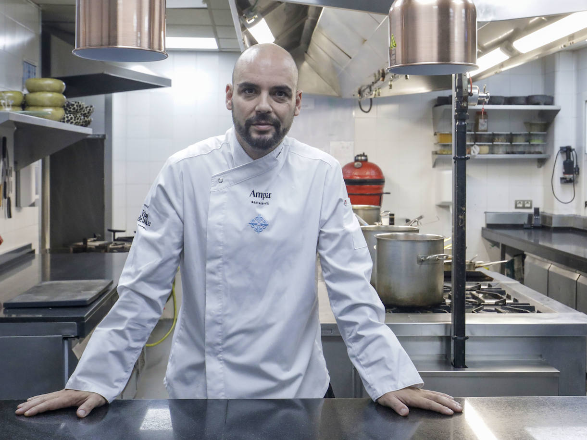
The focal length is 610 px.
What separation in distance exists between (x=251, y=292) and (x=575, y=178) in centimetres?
502

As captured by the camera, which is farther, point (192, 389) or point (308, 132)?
point (308, 132)

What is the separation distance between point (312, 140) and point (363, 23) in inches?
137

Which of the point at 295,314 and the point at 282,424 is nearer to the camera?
the point at 282,424

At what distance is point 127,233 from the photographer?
598 cm

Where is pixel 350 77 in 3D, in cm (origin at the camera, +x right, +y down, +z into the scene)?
(39, -99, 424)

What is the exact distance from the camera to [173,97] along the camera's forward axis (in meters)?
6.02

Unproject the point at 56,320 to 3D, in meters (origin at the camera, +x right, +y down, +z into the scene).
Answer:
(-0.82, 0.35, 2.15)

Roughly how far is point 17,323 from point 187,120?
416 centimetres

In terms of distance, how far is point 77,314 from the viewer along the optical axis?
216cm

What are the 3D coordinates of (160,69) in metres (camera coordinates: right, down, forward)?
(-1.29, -1.46, 5.99)

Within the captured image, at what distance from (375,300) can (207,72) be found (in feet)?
16.3

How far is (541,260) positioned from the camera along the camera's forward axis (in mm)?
4727

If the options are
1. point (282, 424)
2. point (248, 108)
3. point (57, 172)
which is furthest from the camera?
point (57, 172)

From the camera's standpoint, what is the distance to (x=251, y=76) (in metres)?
1.42

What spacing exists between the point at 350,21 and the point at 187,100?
3.42 meters

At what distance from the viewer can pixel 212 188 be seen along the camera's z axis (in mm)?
1510

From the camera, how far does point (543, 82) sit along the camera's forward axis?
5970 millimetres

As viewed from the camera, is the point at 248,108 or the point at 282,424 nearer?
the point at 282,424

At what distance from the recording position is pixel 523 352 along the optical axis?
2086 mm

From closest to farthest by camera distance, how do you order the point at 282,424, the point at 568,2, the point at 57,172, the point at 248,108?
the point at 282,424, the point at 248,108, the point at 568,2, the point at 57,172

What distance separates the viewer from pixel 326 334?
6.97 ft

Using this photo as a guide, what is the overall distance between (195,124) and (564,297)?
12.1 ft
